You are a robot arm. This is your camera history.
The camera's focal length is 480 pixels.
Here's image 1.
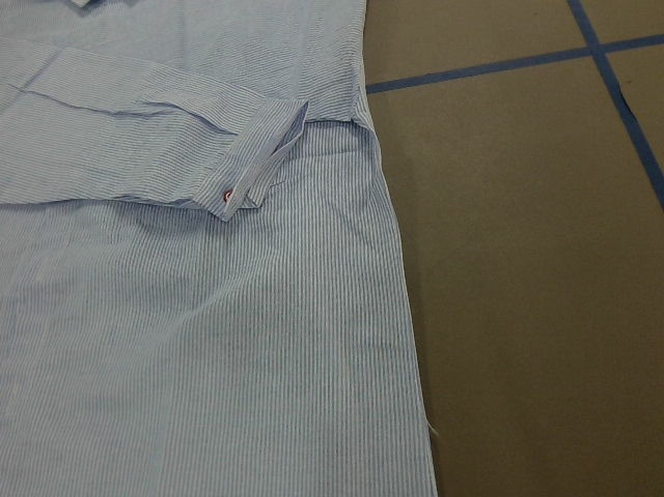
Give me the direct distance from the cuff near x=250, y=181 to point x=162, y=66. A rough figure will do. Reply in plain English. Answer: 17cm or so.
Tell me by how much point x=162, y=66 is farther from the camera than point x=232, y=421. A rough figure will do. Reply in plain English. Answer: Point x=162, y=66 is 15cm farther back.
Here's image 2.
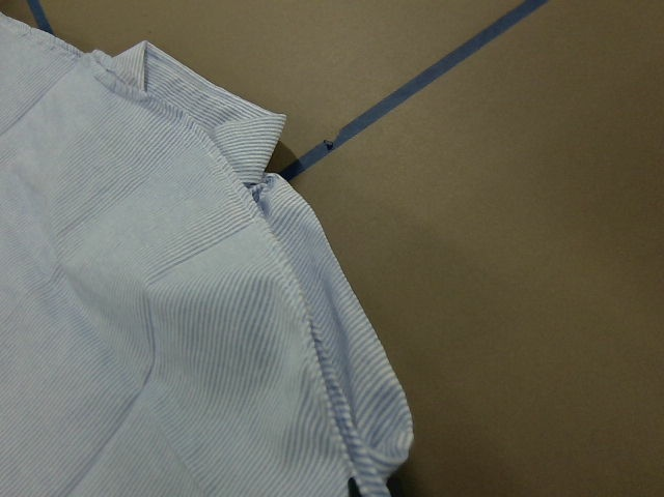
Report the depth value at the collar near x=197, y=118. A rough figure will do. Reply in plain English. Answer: Its depth is about 32cm.
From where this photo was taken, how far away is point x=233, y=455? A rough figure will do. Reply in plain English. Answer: That's 22cm.
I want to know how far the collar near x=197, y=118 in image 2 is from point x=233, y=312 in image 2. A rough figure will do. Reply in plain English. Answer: 15cm
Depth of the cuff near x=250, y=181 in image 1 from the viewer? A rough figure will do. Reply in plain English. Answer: 35cm or so.
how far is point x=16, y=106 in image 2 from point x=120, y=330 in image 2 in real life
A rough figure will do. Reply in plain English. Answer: approx 22cm
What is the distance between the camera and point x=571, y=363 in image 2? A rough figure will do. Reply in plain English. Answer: Close to 23cm.
